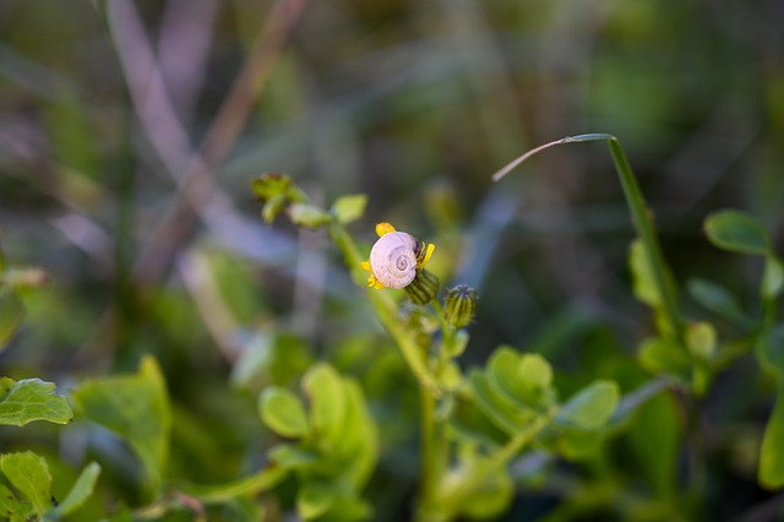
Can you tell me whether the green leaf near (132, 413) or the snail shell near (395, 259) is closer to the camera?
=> snail shell
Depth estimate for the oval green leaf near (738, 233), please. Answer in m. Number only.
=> 0.229
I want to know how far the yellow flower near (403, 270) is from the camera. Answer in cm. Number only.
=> 19.7
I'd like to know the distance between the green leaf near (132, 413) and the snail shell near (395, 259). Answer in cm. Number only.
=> 7.1
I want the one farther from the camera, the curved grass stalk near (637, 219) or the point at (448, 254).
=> point at (448, 254)
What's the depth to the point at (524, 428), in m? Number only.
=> 0.227
